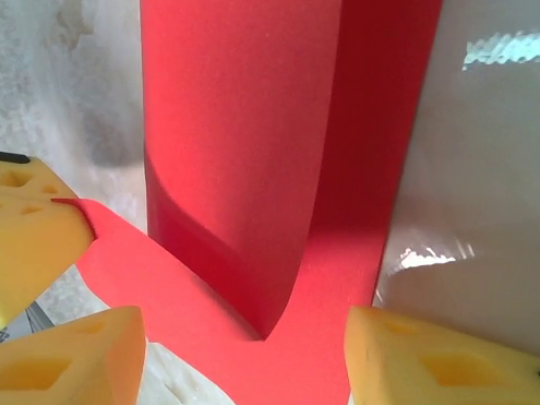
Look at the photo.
Within 3 cm, is the end effector aimed at the red paper seen at (243, 94)? no
How far must the end effector move forward until its tips are level with the red paper seen at (243, 94) (cm)? approximately 3.0 cm
